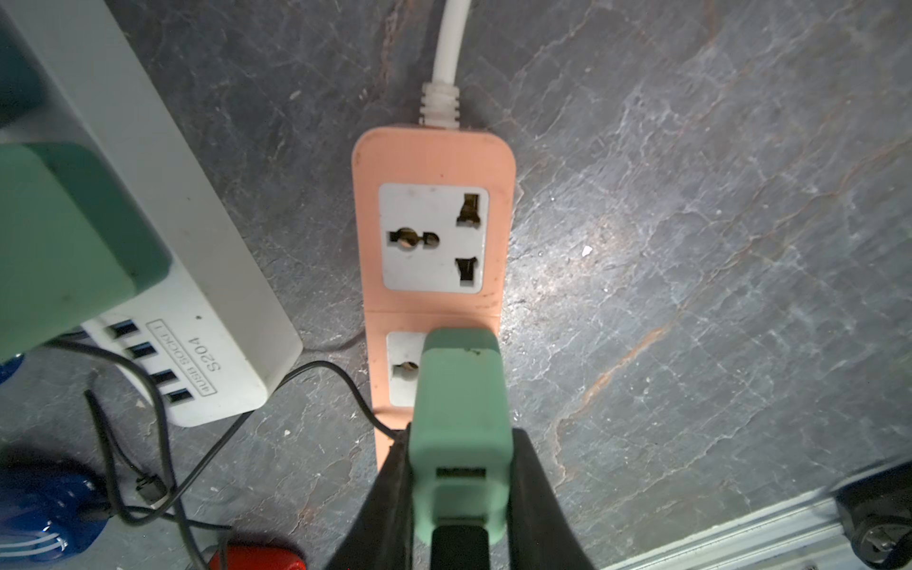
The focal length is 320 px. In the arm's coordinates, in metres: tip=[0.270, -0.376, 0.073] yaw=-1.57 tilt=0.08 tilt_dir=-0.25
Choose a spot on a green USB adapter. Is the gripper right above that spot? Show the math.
Green USB adapter: at (461, 395)
Going straight down, the gripper lands at: (460, 457)
Error right in the picture ≈ 0.001 m
Error up in the picture ≈ 0.020 m
Picture right, in the arm's axes = (cos(yaw), sin(yaw)) = (cos(-1.57), sin(-1.57)) = (0.001, -1.000)
Picture up, in the arm's axes = (-sin(yaw), cos(yaw)) = (1.000, 0.001)
Move = error right · picture right + error up · picture up = 0.001 · (0.001, -1.000) + 0.020 · (1.000, 0.001) = (0.020, -0.001) m
New position = tip + move = (0.270, -0.376) + (0.020, -0.001) = (0.290, -0.377) m
Length of the move = √(0.020² + (-0.001)²) = 0.02002 m
Lined up (within 0.02 m)? 0.02002 ≥ 0.02, so no
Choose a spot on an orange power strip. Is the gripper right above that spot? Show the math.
Orange power strip: at (433, 157)
Going straight down, the gripper lands at: (460, 457)
Error right in the picture ≈ -0.007 m
Error up in the picture ≈ 0.077 m
Picture right, in the arm's axes = (cos(yaw), sin(yaw)) = (cos(-1.57), sin(-1.57)) = (0.001, -1.000)
Picture up, in the arm's axes = (-sin(yaw), cos(yaw)) = (1.000, 0.001)
Move = error right · picture right + error up · picture up = -0.007 · (0.001, -1.000) + 0.077 · (1.000, 0.001) = (0.077, 0.007) m
New position = tip + move = (0.270, -0.376) + (0.077, 0.007) = (0.347, -0.369) m
Length of the move = √(0.077² + 0.007²) = 0.077 m
Lined up (within 0.02 m)? 0.077 ≥ 0.02, so no
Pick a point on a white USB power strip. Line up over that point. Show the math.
White USB power strip: at (207, 315)
Going straight down, the gripper lands at: (460, 457)
Error right in the picture ≈ -0.087 m
Error up in the picture ≈ 0.030 m
Picture right, in the arm's axes = (cos(yaw), sin(yaw)) = (cos(-1.57), sin(-1.57)) = (0.001, -1.000)
Picture up, in the arm's axes = (-sin(yaw), cos(yaw)) = (1.000, 0.001)
Move = error right · picture right + error up · picture up = -0.087 · (0.001, -1.000) + 0.030 · (1.000, 0.001) = (0.030, 0.087) m
New position = tip + move = (0.270, -0.376) + (0.030, 0.087) = (0.300, -0.289) m
Length of the move = √(0.030² + 0.087²) = 0.092 m
Lined up already (within 0.02 m)? 0.092 ≥ 0.02, so no
